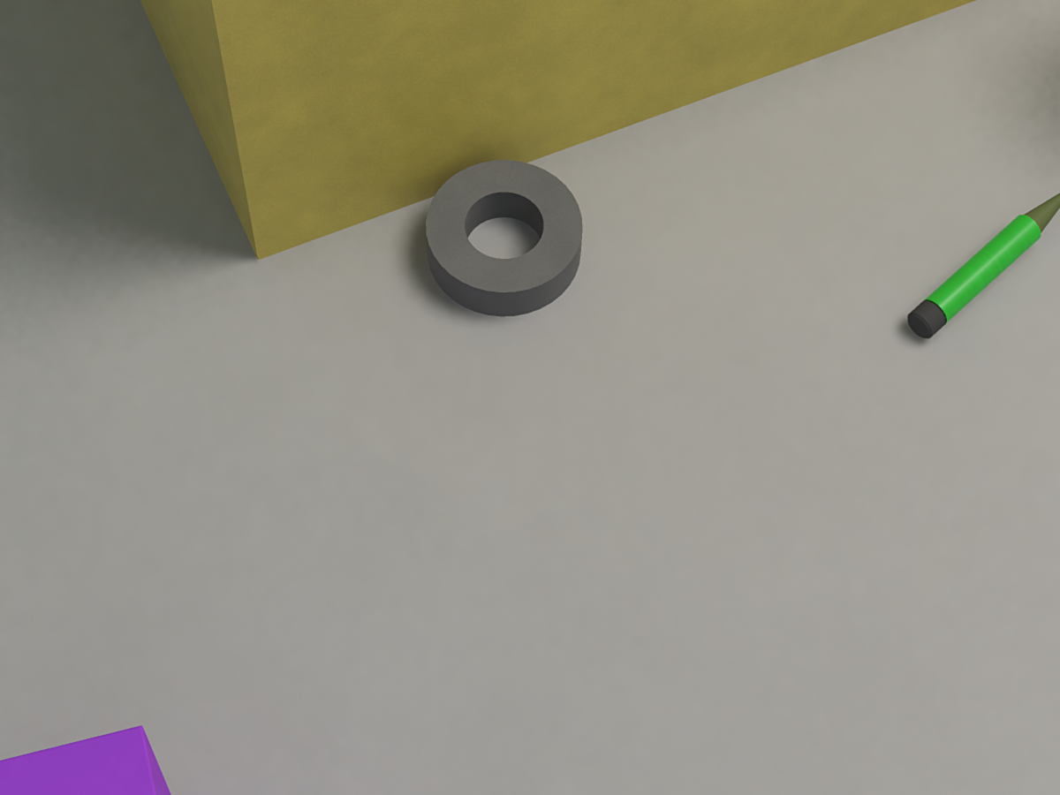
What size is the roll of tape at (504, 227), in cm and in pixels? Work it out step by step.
Actual size ≈ 6.6 cm
Opposite edges: (504, 160), (504, 315)
Apparent size = 315 - 160 = 155 px
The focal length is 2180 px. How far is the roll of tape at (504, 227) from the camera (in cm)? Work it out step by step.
Depth = focal length · actual size / apparent size = 2180 · 6.6 / 155 = 92.8 cm
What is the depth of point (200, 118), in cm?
89.9
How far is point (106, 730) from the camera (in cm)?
79.5
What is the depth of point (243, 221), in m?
0.890
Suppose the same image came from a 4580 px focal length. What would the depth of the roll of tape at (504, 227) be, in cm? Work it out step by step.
Depth = focal length · actual size / apparent size = 4580 · 6.6 / 155 = 195.0 cm
